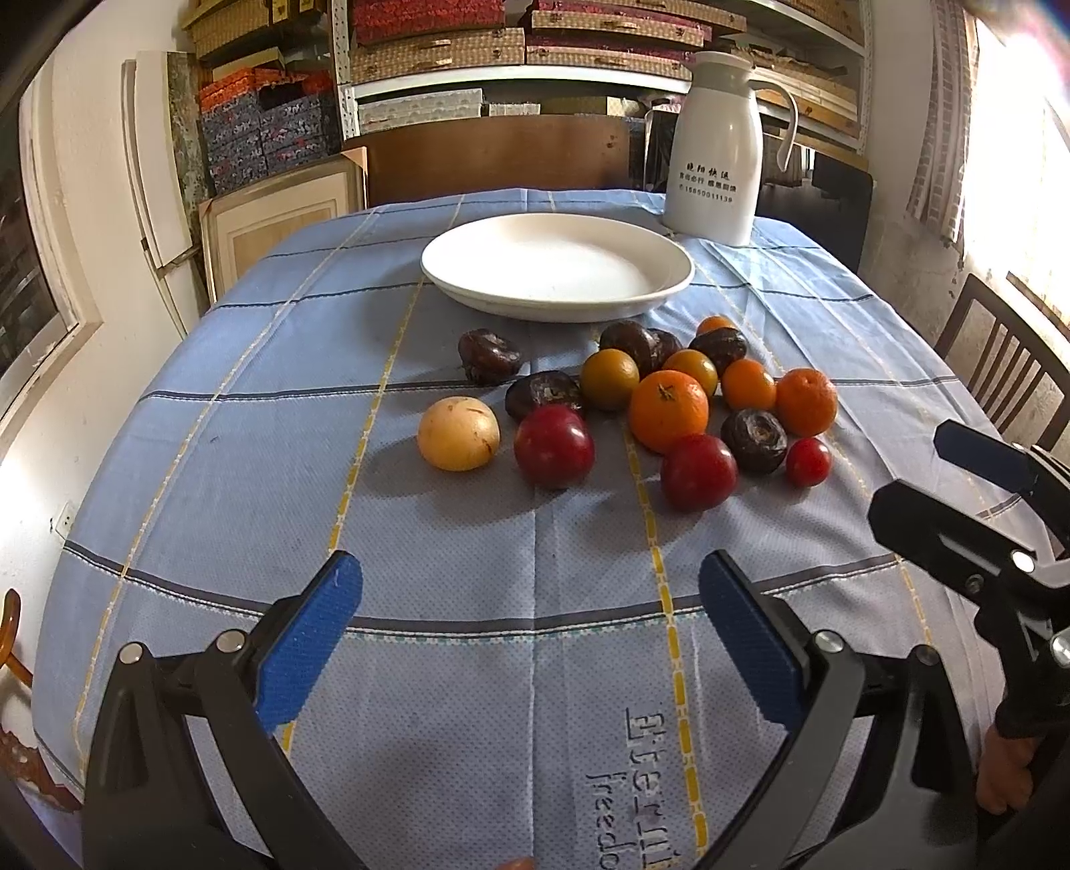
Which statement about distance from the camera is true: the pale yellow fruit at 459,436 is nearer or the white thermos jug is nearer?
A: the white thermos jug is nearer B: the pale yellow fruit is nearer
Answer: B: the pale yellow fruit is nearer
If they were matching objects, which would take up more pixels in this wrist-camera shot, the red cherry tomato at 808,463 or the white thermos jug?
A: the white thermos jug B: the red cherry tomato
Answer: B: the red cherry tomato
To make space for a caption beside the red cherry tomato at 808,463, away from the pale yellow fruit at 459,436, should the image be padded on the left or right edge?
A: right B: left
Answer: A: right
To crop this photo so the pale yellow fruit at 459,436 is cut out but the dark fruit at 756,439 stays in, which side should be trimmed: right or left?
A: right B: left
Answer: B: left
